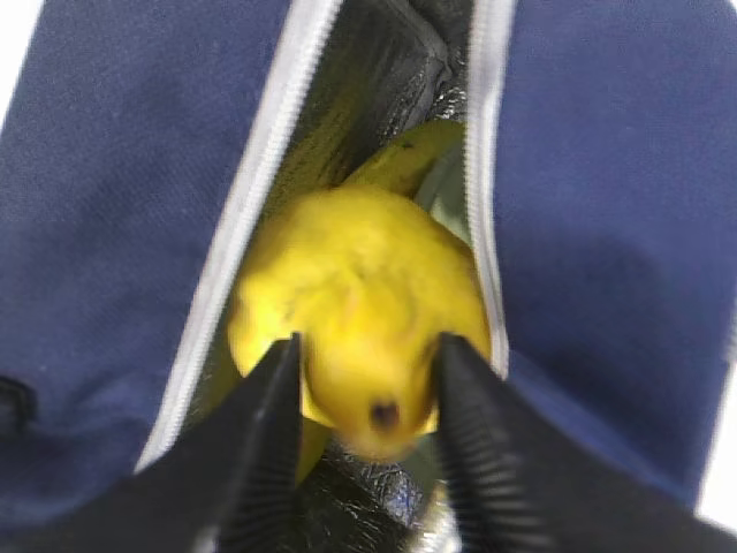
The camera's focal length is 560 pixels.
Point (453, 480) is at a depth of 4.4 in.
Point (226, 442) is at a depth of 3.1 in.
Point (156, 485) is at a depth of 2.7 in.
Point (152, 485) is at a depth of 2.7 in.
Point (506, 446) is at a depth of 3.1 in.
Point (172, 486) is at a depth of 2.7 in.
